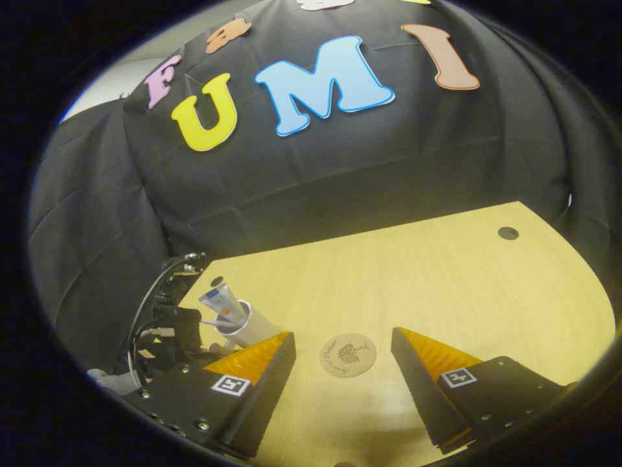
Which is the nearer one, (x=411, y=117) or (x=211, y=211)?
(x=411, y=117)

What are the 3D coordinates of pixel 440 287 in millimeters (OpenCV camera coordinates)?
(223, 106, 300)

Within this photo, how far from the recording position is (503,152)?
345 mm

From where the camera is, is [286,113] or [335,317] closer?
[335,317]

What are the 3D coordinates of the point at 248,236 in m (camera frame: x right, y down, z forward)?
(-0.241, 0.011, 0.775)

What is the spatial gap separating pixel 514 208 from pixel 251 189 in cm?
82.6

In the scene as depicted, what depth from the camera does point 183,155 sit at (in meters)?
0.684

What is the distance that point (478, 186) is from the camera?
43.1 cm

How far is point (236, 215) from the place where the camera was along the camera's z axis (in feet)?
2.438

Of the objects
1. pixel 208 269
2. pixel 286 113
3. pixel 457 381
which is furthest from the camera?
pixel 208 269

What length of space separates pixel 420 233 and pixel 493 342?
349 millimetres

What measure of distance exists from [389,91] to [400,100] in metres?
0.041

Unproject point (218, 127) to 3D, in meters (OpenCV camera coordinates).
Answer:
(-0.347, -0.428, 0.605)

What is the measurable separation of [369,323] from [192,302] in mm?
568

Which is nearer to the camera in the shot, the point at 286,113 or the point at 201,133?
the point at 286,113

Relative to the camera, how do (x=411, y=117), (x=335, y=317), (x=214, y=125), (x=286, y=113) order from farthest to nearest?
1. (x=214, y=125)
2. (x=286, y=113)
3. (x=411, y=117)
4. (x=335, y=317)

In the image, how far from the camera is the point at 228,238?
806 mm

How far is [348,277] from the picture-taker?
1.388 feet

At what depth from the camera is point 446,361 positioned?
0.076 meters

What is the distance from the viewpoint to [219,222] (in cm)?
78.0

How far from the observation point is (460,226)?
419 millimetres

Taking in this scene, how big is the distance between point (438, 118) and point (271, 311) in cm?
65.9

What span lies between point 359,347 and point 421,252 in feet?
0.866
